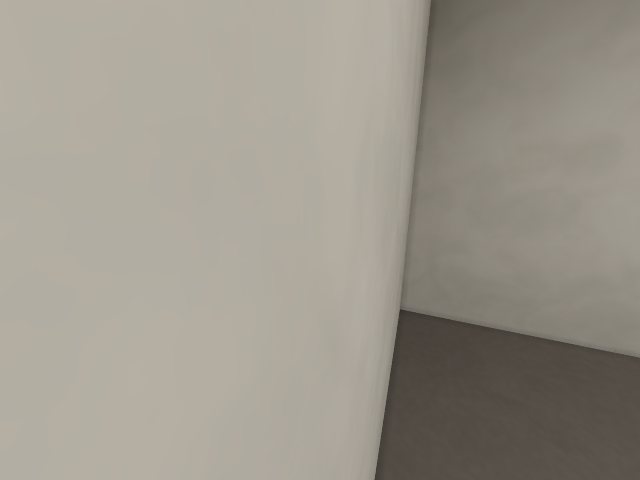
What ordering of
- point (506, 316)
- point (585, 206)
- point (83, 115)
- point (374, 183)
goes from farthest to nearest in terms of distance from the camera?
point (506, 316)
point (585, 206)
point (374, 183)
point (83, 115)

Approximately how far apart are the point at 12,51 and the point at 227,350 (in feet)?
0.242

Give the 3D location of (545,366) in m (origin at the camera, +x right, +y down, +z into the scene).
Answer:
(1.502, 0.843, 1.561)

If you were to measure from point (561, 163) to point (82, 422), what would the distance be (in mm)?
2144

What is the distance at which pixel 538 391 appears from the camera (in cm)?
139.9

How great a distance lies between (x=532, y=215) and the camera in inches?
62.41

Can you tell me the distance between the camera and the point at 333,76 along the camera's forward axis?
13.0cm

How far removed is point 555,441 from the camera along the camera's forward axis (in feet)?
3.793

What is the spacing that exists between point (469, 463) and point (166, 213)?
5.361 ft

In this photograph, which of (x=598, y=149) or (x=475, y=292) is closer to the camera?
(x=598, y=149)

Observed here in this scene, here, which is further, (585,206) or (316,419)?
(585,206)

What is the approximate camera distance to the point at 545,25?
1.297m

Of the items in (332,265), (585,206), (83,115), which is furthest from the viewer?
(585,206)

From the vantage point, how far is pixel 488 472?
1051 millimetres

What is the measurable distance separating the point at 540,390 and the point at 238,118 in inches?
83.31

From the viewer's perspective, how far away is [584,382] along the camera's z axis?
1.446 meters

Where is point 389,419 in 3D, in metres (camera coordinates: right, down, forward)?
(0.378, 0.975, 1.273)

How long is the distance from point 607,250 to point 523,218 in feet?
1.641

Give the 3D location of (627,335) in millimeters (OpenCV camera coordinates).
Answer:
(2092, 650, 1594)

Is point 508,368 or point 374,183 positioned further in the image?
point 508,368

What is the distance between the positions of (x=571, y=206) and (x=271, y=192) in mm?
2157

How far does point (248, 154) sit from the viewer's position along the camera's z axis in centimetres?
7.3

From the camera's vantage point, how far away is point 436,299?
6.632ft
